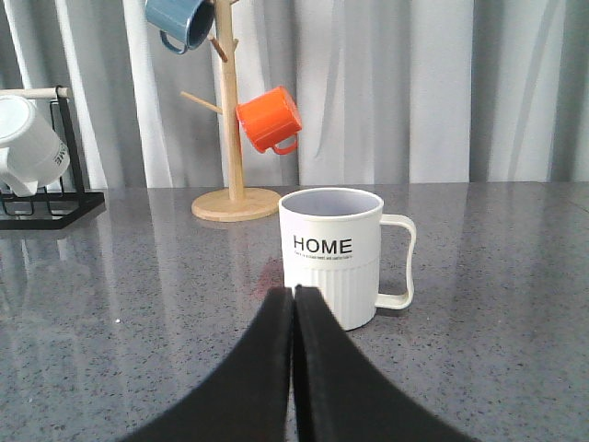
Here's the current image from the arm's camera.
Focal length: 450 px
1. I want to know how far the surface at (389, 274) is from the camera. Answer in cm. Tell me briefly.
It's roughly 45.0 centimetres from the lens.
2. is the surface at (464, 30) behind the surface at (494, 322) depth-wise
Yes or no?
Yes
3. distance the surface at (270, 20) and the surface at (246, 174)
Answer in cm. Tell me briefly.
It's about 24.9 centimetres.
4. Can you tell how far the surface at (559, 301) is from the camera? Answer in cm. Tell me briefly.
I'd say 39.1 centimetres.
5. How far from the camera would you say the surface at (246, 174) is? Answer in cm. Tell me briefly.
78.7 centimetres or so.
